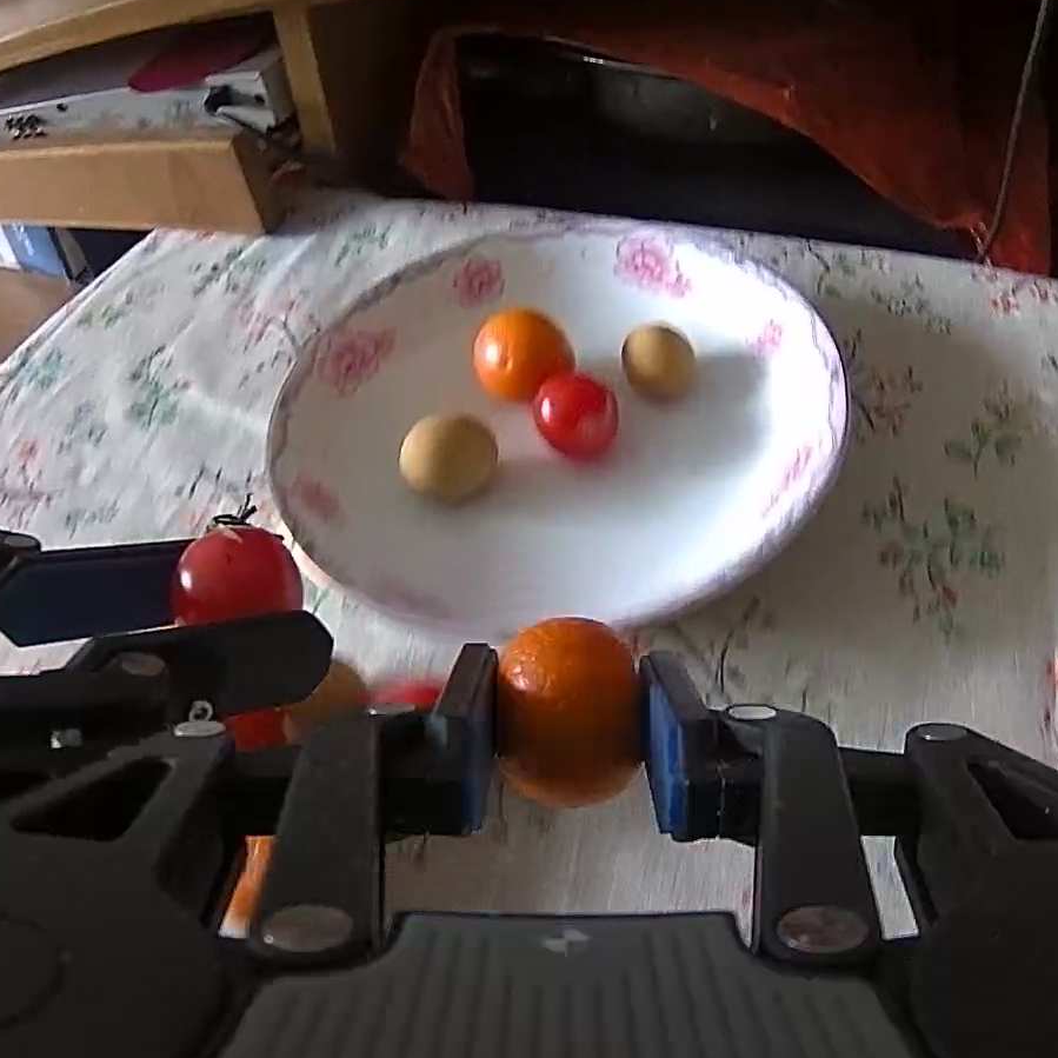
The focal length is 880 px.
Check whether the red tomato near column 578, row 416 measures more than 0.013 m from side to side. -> yes
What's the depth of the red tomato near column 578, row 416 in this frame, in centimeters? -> 27.2 cm from the camera.
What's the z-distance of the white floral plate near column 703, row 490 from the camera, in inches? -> Somewhere near 10.7 in.
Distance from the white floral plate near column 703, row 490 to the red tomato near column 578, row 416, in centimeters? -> About 4.5 cm apart.
